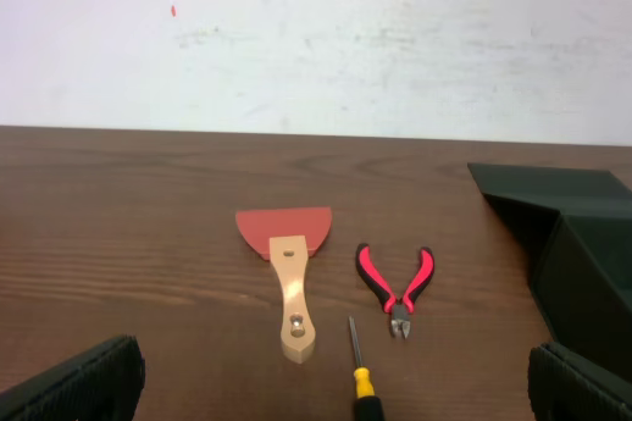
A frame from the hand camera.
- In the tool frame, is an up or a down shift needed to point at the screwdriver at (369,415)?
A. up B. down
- B.
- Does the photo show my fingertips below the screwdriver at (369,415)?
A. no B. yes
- A.
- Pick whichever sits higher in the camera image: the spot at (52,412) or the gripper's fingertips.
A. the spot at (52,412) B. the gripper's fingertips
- B.
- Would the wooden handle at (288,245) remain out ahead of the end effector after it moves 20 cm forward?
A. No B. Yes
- B.
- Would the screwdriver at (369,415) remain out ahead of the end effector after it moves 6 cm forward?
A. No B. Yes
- B.
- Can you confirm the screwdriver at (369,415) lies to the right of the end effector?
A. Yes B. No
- A.
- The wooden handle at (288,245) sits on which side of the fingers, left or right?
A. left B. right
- A.
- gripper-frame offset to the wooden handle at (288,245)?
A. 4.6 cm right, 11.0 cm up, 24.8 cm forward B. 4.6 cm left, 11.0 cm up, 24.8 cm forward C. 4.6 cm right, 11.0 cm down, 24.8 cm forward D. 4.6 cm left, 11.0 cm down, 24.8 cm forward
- D.
